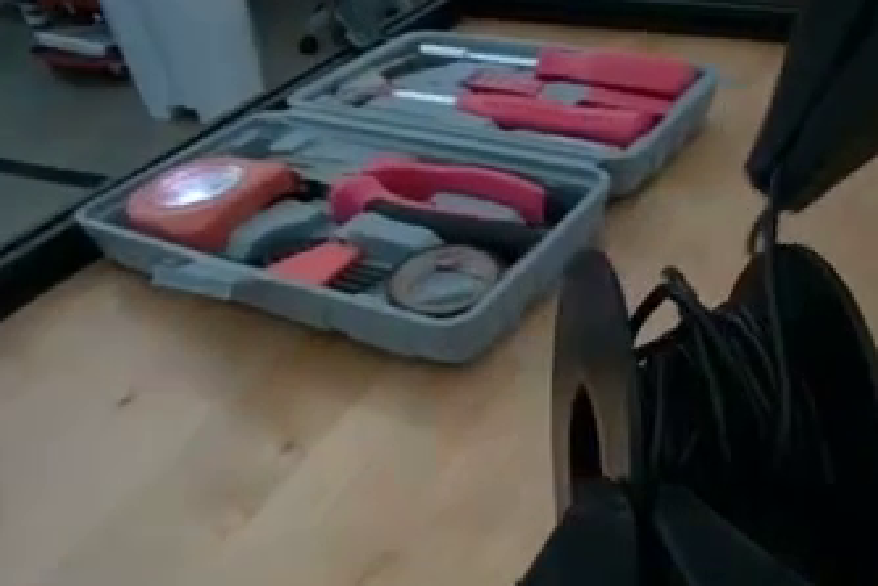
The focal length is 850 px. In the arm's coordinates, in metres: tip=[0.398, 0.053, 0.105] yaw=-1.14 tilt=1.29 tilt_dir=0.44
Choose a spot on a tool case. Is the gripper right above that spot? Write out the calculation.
Tool case: at (327, 140)
Where the gripper would land: below the image
Gap right in the image ≈ -0.130 m
Gap up in the image ≈ 0.318 m
Image right, in the arm's axes = (cos(yaw), sin(yaw)) = (cos(-1.14), sin(-1.14)) = (0.418, -0.909)
Image up, in the arm's axes = (-sin(yaw), cos(yaw)) = (0.909, 0.418)
Move = gap right · image right + gap up · image up = -0.130 · (0.418, -0.909) + 0.318 · (0.909, 0.418) = (0.235, 0.251) m
New position = tip + move = (0.398, 0.053) + (0.235, 0.251) = (0.633, 0.304) m
Length of the move = √(0.235² + 0.251²) = 0.344 m
Lined up (within 0.02 m)? 0.344 ≥ 0.02, so no
